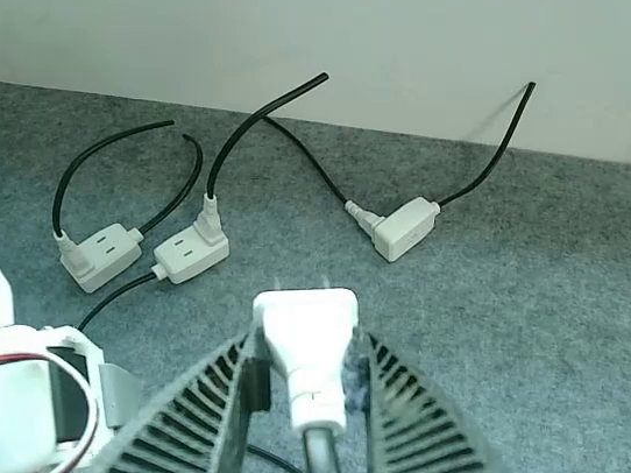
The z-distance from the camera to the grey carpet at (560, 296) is 388 mm.
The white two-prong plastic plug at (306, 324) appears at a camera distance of 125 mm.
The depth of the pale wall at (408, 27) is 377 mm.
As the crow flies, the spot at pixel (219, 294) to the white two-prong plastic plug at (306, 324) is 274 mm.
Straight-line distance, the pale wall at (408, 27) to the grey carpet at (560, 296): 226 mm.
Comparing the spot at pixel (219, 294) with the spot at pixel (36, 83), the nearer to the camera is the spot at pixel (219, 294).
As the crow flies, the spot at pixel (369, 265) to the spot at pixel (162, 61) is 242 mm.
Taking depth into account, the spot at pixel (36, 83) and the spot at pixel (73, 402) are 411 mm apart.
